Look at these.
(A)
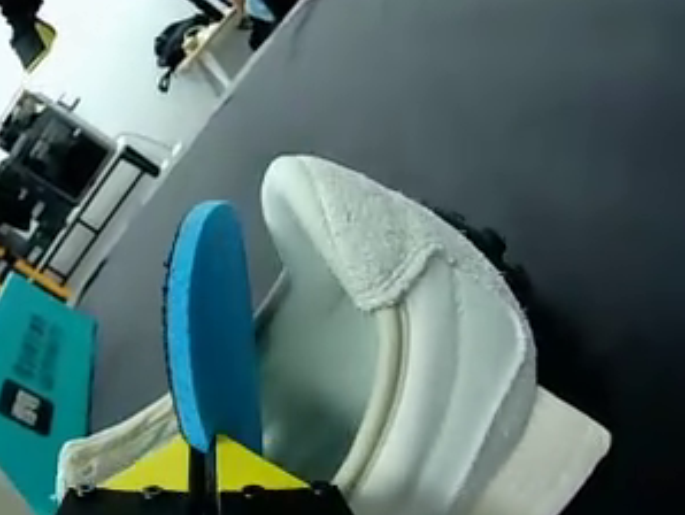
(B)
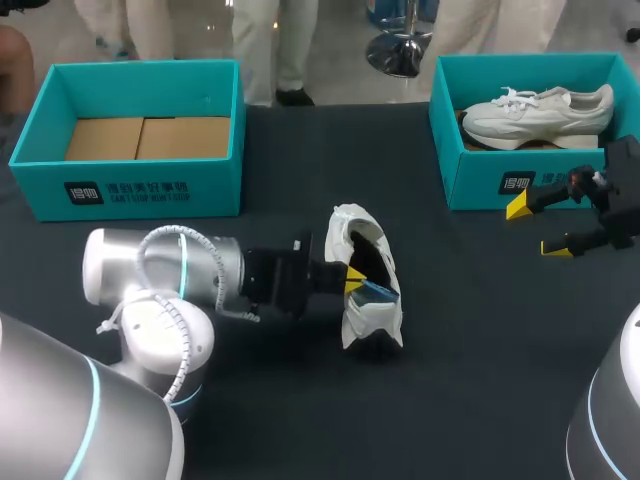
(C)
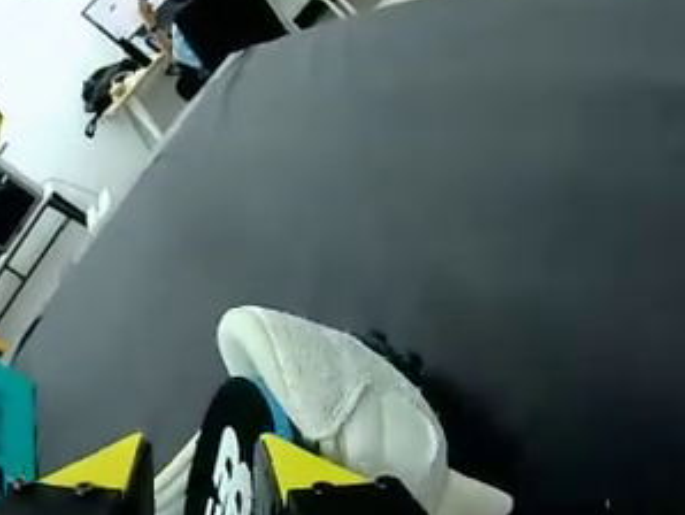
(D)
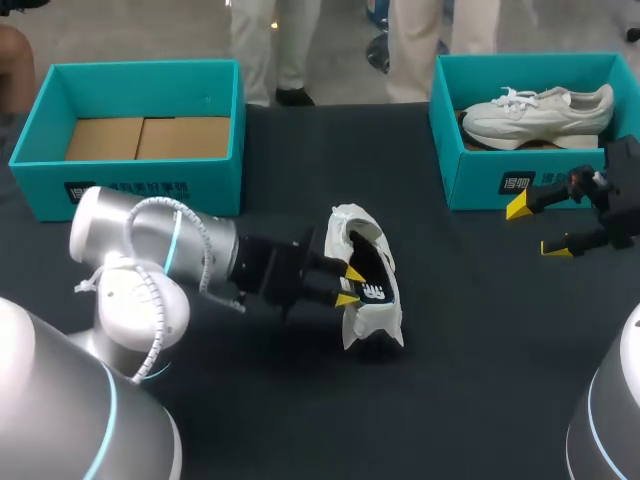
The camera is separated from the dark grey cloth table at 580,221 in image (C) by 21.4 cm.
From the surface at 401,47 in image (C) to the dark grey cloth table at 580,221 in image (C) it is 29.1 cm.
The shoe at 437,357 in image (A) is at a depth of 9.2 cm.
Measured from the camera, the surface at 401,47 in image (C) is 43.5 cm away.
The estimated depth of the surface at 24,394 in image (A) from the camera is 37.1 cm.
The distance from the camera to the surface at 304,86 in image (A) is 53.2 cm.
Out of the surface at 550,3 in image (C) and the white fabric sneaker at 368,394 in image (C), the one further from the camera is the surface at 550,3 in image (C).
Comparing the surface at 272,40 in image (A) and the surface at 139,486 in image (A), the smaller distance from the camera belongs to the surface at 139,486 in image (A).
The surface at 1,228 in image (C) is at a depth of 211.1 cm.
